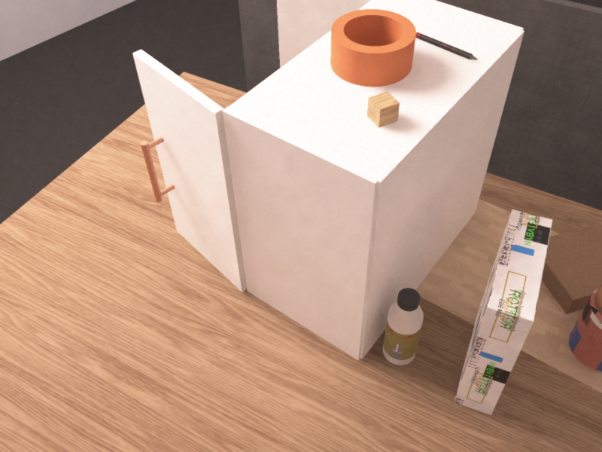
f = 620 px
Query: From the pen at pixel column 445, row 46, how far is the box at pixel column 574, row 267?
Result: roughly 42.5 cm
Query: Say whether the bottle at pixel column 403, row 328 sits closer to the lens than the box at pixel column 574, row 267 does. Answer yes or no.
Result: Yes
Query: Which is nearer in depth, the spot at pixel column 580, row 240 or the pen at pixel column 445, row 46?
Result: That's the pen at pixel column 445, row 46.
